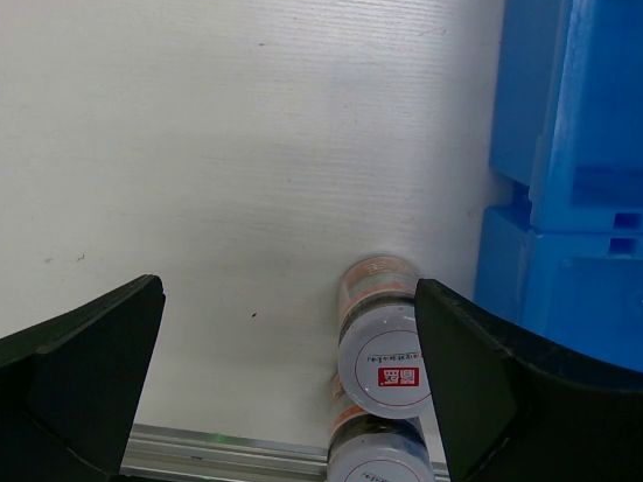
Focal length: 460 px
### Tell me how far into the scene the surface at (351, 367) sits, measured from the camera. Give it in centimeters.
~23.6 cm

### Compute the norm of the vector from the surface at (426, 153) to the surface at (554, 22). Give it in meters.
~0.119 m

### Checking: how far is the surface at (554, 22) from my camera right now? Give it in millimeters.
~184 mm

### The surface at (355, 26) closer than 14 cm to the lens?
Nope

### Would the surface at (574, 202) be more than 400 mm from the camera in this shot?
Nope

